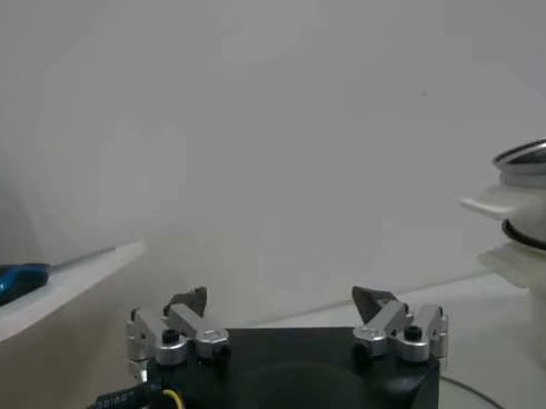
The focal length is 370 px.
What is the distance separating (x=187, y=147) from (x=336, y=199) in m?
0.28

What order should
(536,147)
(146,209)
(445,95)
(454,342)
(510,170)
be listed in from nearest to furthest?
(510,170) < (536,147) < (454,342) < (445,95) < (146,209)

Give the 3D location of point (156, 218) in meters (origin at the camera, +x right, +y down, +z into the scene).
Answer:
(-0.216, 0.025, 0.665)

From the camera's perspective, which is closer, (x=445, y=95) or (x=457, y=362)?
(x=457, y=362)

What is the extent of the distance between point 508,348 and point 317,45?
510mm

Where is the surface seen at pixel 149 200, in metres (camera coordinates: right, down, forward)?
(-0.227, -0.007, 0.661)

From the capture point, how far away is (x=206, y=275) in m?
0.67

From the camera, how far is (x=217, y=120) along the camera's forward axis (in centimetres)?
63.6

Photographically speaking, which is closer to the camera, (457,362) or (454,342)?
(457,362)

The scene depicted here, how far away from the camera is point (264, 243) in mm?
658

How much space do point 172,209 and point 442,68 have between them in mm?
516

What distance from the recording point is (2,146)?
666 millimetres

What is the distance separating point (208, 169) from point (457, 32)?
1.529 ft

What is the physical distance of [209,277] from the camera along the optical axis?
2.209ft

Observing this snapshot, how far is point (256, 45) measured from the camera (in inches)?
24.30

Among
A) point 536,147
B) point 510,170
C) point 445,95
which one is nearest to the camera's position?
point 510,170

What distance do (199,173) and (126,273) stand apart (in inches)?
9.49

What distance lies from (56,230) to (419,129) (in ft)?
2.25

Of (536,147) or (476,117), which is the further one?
(476,117)

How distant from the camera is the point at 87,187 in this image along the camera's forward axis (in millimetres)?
665

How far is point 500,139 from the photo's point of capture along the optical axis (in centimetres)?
61.0

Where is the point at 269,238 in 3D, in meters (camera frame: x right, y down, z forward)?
(-0.007, 0.061, 0.656)

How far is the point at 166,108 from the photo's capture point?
63.9 cm
